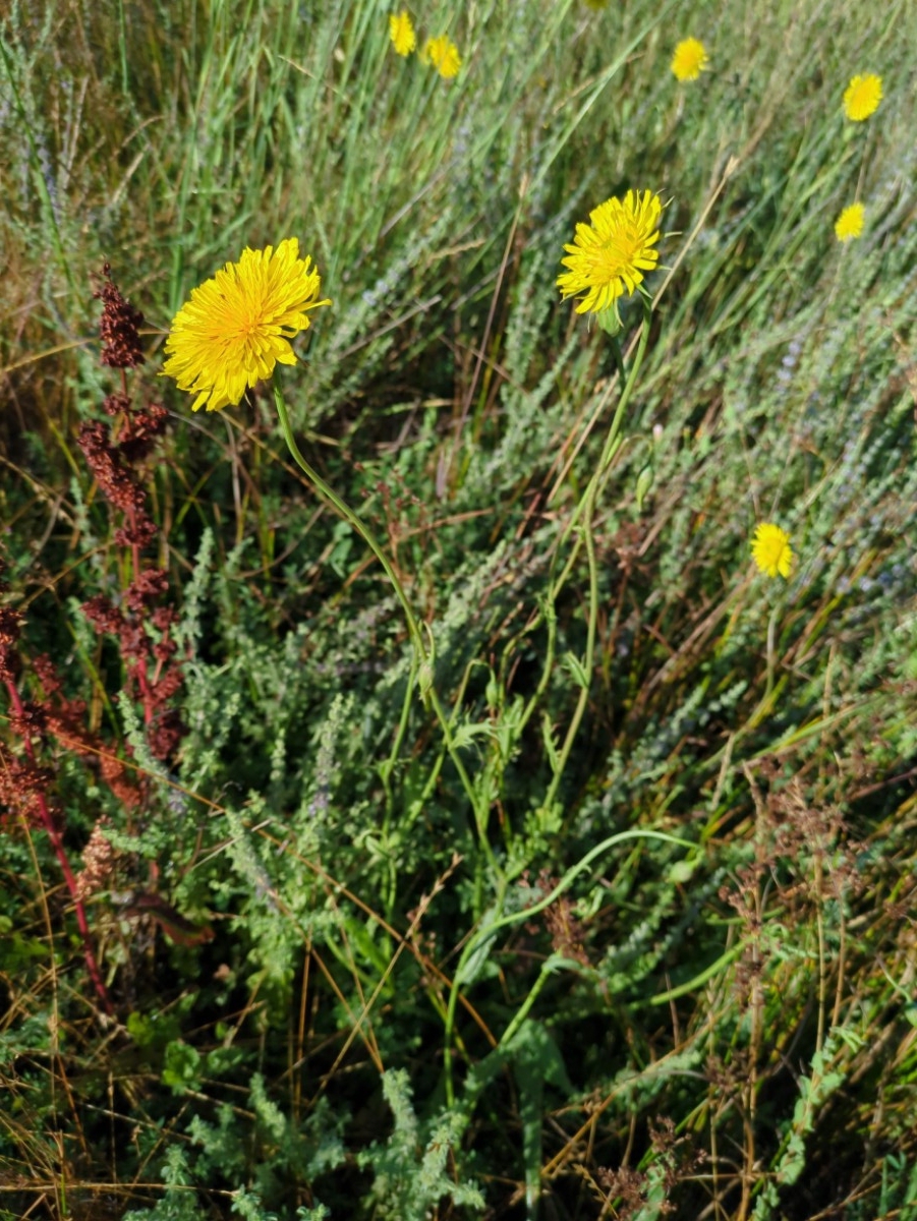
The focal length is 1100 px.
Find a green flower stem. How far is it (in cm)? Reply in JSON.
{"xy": [588, 542], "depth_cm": 31.0}
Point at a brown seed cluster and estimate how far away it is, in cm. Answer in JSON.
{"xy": [133, 535], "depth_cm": 34.1}
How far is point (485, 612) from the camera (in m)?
0.440
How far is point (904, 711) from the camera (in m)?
0.443
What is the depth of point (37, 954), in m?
0.365
